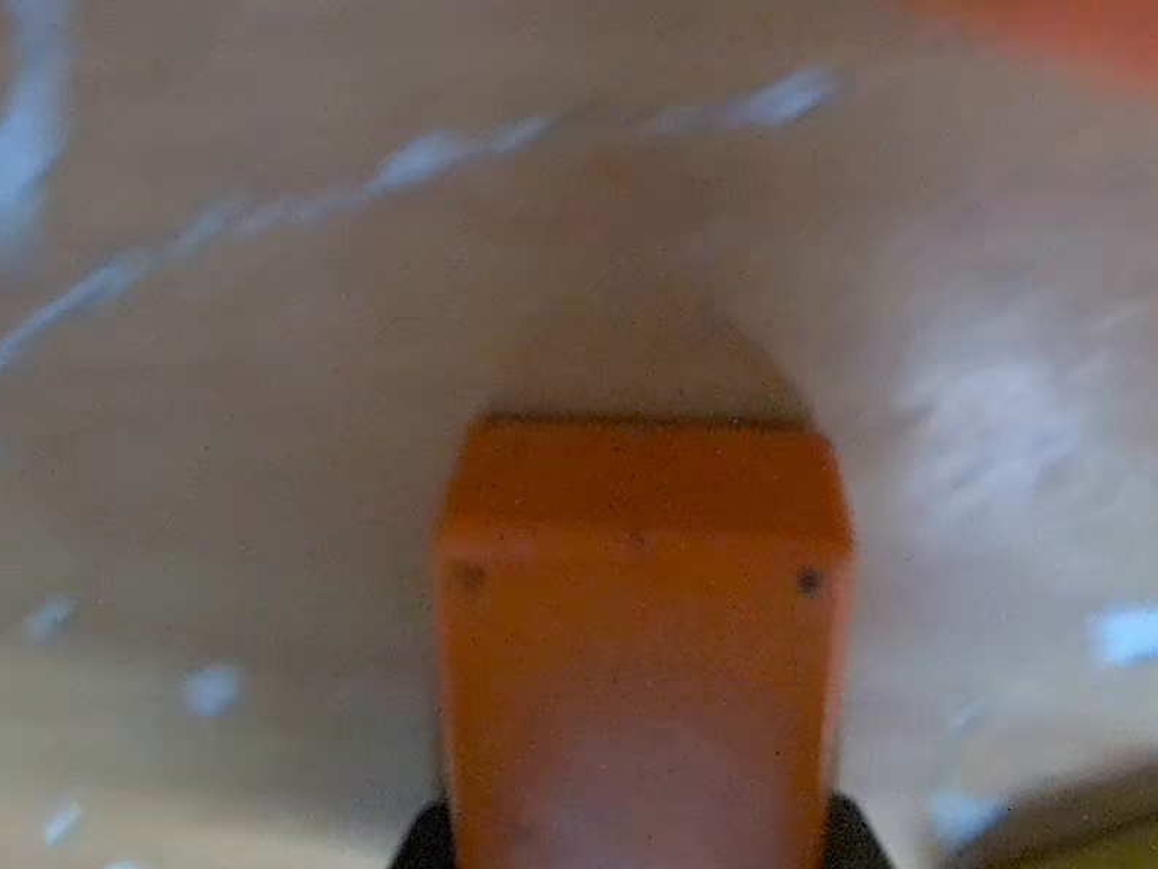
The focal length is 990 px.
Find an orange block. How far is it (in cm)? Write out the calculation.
Pixel: (639, 579)
Endpoints: (449, 791), (827, 791)
Size in pixels = 827 - 449 = 378 px
Physical size ≈ 2.8 cm
Depth = focal length * physical size / size in pixels = 990 * 2.8 / 378 = 7.3 cm
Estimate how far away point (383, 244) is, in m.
0.07
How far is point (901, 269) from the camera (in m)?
0.07
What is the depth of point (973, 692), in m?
0.09
